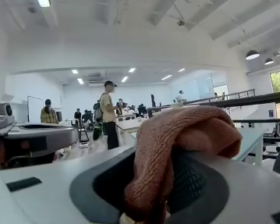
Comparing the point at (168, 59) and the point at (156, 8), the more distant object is the point at (168, 59).
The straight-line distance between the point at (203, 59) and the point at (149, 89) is 291 cm.
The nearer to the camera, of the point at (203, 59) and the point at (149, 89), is the point at (203, 59).
